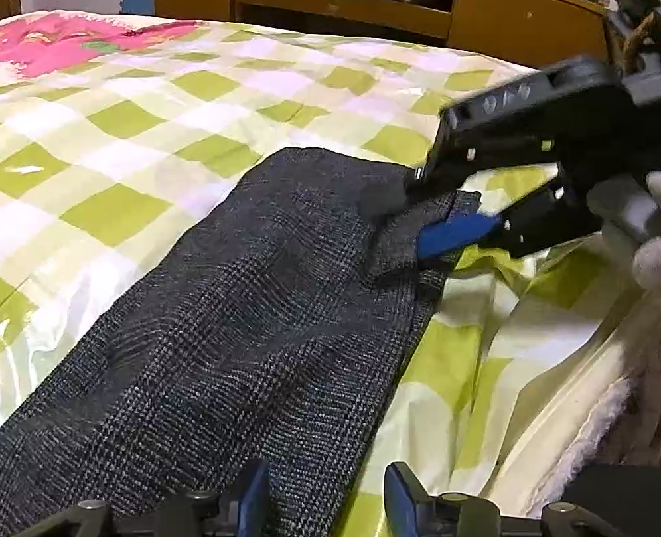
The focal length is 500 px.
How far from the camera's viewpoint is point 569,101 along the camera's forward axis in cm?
17.6

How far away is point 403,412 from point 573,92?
14.9cm

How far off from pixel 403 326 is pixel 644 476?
0.433ft

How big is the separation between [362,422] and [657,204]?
0.511 feet

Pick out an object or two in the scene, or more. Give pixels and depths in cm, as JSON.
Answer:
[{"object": "fluffy cream blanket", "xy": [609, 414], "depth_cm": 19.0}, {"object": "bed", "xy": [12, 175], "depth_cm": 32.3}]

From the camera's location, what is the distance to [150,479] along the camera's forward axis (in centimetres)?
15.5

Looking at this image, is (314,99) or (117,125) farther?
(314,99)

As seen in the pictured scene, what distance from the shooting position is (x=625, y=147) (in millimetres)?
186

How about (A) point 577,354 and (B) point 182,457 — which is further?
(A) point 577,354

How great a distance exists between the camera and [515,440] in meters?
0.183

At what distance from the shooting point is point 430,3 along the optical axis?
44.34 inches

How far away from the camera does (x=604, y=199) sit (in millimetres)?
198

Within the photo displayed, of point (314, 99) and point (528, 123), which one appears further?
point (314, 99)

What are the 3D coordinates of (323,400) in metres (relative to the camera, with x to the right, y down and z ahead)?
(-0.003, 0.052, 0.193)

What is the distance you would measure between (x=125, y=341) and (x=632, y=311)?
262 mm

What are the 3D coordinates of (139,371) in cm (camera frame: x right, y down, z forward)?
(-7.4, 3.8, 18.0)

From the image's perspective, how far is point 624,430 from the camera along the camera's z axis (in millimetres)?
221

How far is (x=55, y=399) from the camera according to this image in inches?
7.55
